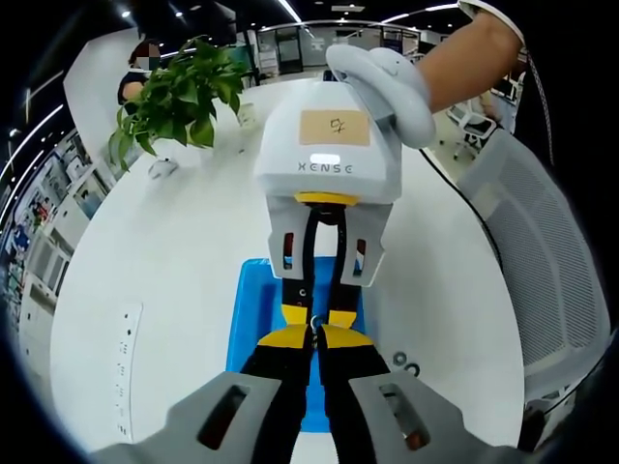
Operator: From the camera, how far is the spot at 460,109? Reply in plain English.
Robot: The spot at 460,109 appears at a camera distance of 1324 millimetres.
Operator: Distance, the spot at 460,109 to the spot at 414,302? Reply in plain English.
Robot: Measured point to point, the spot at 460,109 and the spot at 414,302 are 2132 millimetres apart.
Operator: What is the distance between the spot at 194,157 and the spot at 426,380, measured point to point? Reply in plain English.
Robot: The actual distance between the spot at 194,157 and the spot at 426,380 is close to 719 millimetres.
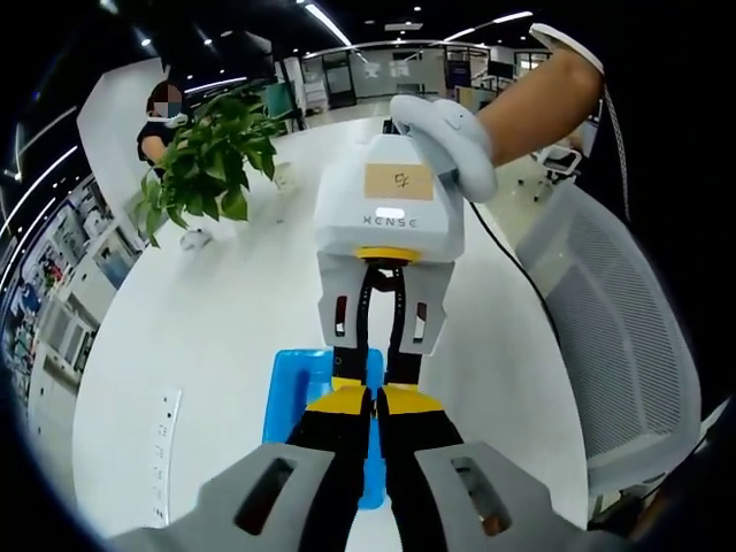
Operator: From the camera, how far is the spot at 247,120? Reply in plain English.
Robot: The spot at 247,120 appears at a camera distance of 385 millimetres.
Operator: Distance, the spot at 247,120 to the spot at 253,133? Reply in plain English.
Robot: Measured point to point, the spot at 247,120 and the spot at 253,133 are 37 millimetres apart.
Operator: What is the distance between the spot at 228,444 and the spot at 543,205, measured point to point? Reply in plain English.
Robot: The actual distance between the spot at 228,444 and the spot at 543,205 is close to 2415 millimetres.
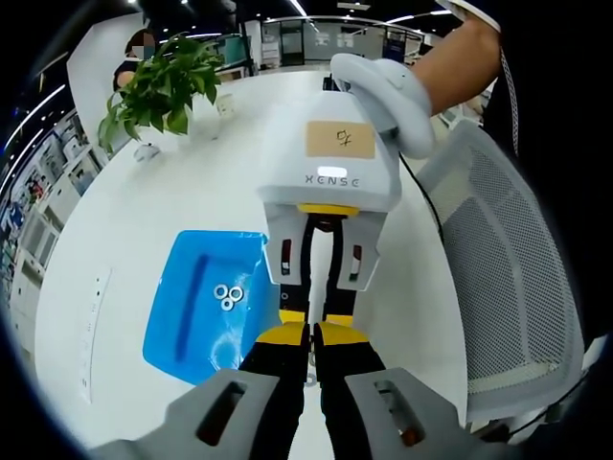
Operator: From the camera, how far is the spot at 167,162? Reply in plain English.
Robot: The spot at 167,162 appears at a camera distance of 433 millimetres.
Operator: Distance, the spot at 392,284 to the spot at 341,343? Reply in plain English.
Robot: Measured point to point, the spot at 392,284 and the spot at 341,343 are 172 millimetres apart.
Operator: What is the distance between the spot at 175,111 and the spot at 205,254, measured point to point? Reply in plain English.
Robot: The actual distance between the spot at 175,111 and the spot at 205,254 is close to 380 millimetres.
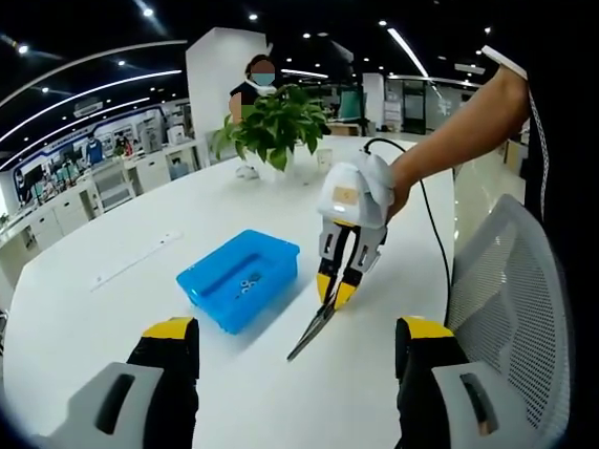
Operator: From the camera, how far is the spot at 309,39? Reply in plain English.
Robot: The spot at 309,39 appears at a camera distance of 3118 millimetres.
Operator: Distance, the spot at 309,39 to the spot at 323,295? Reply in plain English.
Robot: Measured point to point, the spot at 309,39 and the spot at 323,295 are 4580 millimetres apart.
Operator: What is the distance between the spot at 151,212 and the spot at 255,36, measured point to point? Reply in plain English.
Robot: The actual distance between the spot at 151,212 and the spot at 255,36 is close to 3840 millimetres.
